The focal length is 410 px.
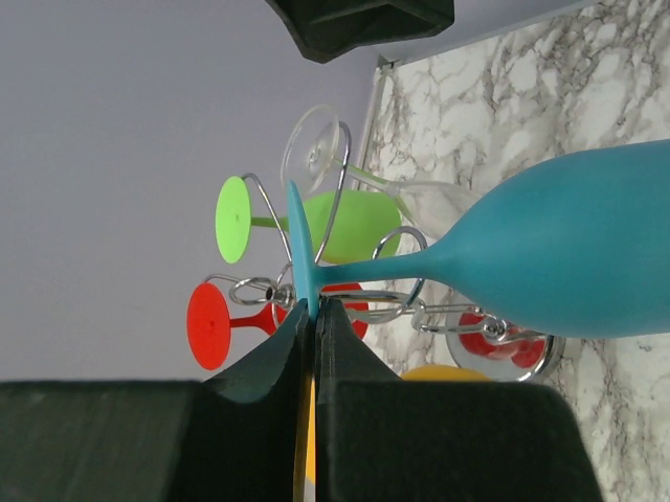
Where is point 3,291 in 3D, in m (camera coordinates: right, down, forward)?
(-0.389, 0.040, 0.471)

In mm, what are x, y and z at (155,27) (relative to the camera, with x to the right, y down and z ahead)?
(-244, -305, 541)

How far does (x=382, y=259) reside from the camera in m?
0.151

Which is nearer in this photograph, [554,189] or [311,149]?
[554,189]

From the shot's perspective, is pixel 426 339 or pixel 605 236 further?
pixel 426 339

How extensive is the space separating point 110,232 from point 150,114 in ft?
0.549

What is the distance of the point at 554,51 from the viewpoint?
1.716 ft

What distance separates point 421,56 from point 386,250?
0.465 metres

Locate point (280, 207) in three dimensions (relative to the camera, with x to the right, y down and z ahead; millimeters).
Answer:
(-99, -82, 692)

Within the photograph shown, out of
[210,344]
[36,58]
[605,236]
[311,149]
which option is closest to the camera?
[605,236]

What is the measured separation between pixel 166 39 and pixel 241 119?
143 mm

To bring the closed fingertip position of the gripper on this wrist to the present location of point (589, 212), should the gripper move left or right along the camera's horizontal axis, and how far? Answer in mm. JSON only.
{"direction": "right", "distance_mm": 86}

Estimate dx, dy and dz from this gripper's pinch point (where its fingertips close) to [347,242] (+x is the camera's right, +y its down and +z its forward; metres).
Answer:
(0.015, -0.032, 0.241)

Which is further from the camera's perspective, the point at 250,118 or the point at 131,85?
the point at 250,118

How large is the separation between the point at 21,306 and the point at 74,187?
6.12 inches

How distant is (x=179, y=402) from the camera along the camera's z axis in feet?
0.106

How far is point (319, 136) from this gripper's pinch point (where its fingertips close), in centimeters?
17.3

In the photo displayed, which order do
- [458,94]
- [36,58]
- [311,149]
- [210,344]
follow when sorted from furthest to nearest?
[458,94]
[36,58]
[210,344]
[311,149]

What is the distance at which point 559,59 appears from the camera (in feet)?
1.694

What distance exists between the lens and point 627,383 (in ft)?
1.324

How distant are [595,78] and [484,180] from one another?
17.0 centimetres

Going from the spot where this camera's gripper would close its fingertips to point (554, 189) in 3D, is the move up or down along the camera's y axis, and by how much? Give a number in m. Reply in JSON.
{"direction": "up", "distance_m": 0.041}

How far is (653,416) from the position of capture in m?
0.384

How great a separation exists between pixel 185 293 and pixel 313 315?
0.531 metres

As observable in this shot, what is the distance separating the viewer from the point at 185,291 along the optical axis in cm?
60.7

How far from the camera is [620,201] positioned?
0.126 metres

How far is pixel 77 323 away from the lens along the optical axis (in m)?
0.523
